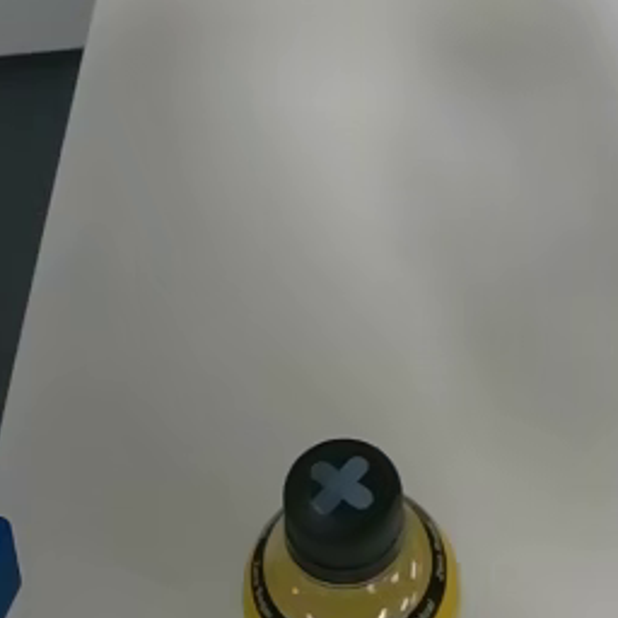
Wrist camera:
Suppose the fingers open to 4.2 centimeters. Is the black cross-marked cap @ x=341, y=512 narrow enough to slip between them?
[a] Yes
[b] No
[a]
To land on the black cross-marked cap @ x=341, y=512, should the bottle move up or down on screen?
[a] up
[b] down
[a]
